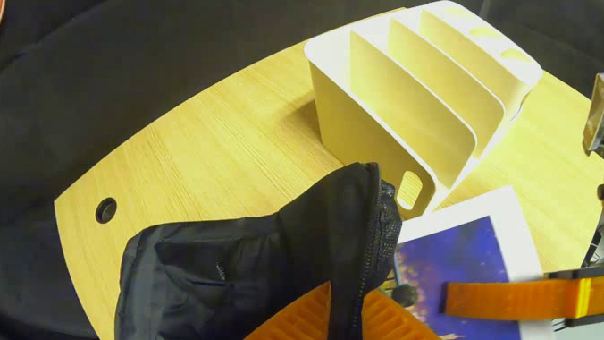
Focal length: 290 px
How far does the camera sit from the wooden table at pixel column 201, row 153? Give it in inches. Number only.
19.6

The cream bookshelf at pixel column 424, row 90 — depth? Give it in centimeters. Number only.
30.6

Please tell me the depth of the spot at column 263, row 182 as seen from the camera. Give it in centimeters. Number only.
44.3

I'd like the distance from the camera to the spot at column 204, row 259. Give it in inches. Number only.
12.7

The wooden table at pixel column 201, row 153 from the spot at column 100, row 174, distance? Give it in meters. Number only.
0.267

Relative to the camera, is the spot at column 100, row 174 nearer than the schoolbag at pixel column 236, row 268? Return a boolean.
False

